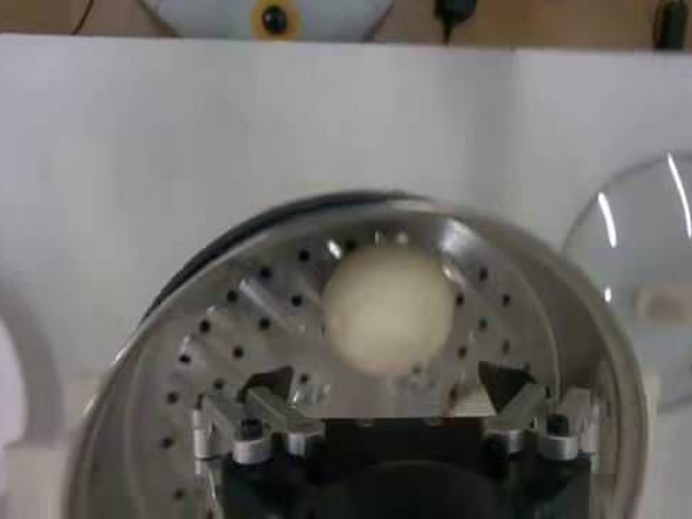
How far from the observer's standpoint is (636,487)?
25.2 centimetres

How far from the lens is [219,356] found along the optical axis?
272 mm

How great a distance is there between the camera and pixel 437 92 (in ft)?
1.38

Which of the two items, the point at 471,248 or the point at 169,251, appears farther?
the point at 169,251

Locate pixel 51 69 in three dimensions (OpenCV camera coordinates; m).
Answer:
(-0.224, -0.144, 0.364)

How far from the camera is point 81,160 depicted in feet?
1.24

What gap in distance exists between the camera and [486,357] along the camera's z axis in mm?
306

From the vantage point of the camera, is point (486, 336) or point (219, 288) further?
point (486, 336)

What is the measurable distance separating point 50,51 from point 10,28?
2.646 ft

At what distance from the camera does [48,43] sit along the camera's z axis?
1.185 ft

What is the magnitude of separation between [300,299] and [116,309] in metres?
0.21

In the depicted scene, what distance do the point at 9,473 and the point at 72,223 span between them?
0.719 ft

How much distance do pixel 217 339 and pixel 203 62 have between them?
237mm

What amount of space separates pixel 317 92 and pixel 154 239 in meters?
0.19

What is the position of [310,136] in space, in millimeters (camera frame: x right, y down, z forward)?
(-30, -107, 407)

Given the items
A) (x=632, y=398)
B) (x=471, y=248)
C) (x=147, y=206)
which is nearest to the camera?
(x=632, y=398)

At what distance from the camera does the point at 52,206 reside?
378mm

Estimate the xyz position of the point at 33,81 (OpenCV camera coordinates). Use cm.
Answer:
(-23.7, -13.5, 36.2)

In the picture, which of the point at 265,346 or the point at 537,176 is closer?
the point at 265,346

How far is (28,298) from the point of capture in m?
0.39

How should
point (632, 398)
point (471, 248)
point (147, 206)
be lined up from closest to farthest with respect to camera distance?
point (632, 398)
point (471, 248)
point (147, 206)

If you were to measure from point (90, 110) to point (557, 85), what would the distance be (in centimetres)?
41.3

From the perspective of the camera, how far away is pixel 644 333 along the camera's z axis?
0.50 metres
